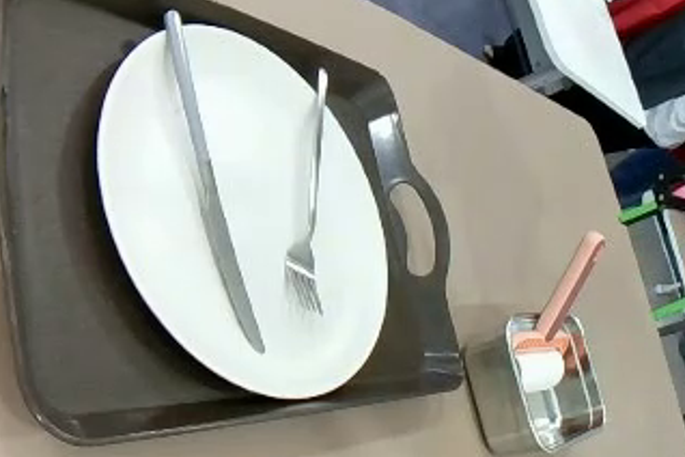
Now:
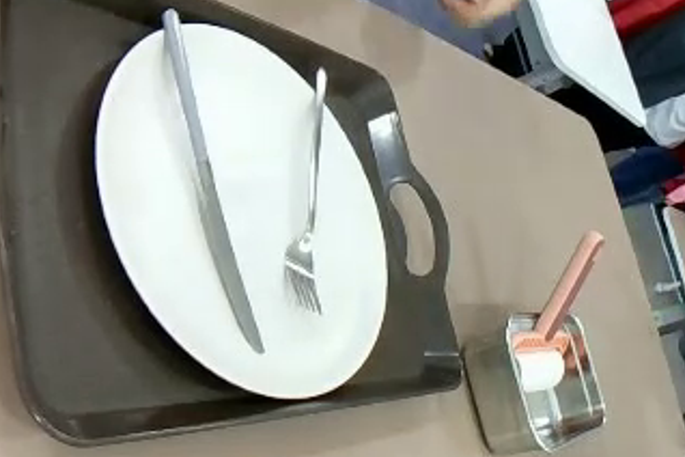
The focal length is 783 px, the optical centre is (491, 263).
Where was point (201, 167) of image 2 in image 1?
[202, 165]
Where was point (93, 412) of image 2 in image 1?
[95, 412]
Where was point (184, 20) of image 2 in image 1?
[185, 21]
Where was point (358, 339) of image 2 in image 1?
[359, 340]
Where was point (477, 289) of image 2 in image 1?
[477, 290]
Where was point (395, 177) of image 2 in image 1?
[395, 178]
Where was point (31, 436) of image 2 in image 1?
[33, 435]
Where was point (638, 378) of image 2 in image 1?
[638, 379]
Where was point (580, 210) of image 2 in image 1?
[580, 211]
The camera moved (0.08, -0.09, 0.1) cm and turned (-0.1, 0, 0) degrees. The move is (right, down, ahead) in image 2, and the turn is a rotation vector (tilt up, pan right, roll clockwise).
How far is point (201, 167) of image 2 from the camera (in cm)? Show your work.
In image 1: (202, 165)
Lens distortion: too large to triangulate
Estimated depth ≈ 45.4 cm
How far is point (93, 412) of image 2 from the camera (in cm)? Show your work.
In image 1: (95, 412)
Lens distortion: too large to triangulate
Estimated depth ≈ 35.4 cm
